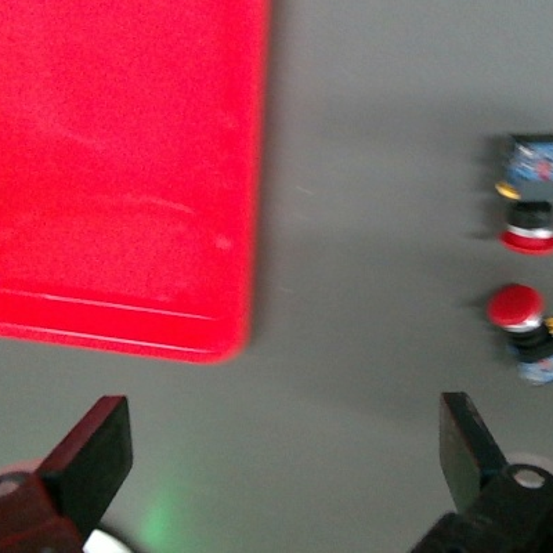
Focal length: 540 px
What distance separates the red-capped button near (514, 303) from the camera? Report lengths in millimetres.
Somewhere near 397 millimetres.
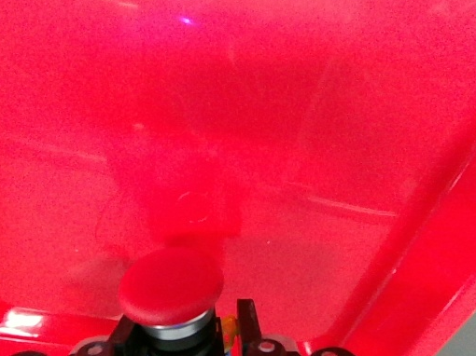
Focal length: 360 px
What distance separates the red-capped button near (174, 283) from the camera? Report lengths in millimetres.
Somewhere near 134 millimetres.
